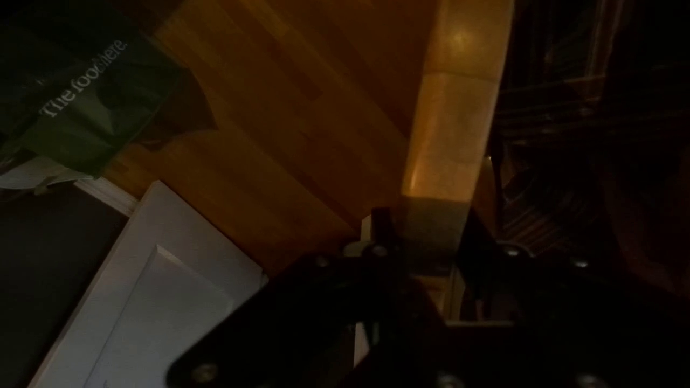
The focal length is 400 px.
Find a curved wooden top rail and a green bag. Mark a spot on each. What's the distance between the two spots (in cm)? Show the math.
Curved wooden top rail: at (470, 31), depth ≈ 13.0 cm
Green bag: at (89, 78), depth ≈ 84.2 cm
Offset across the image ≈ 62.2 cm
Depth offset = 84.2 - 13.0 = 71.2 cm
Distance = √(offset across the image² + depth offset²) = √(62.2² + 71.2²) = 94.5 cm
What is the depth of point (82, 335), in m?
1.022
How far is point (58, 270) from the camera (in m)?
1.085
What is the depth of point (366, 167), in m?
1.282
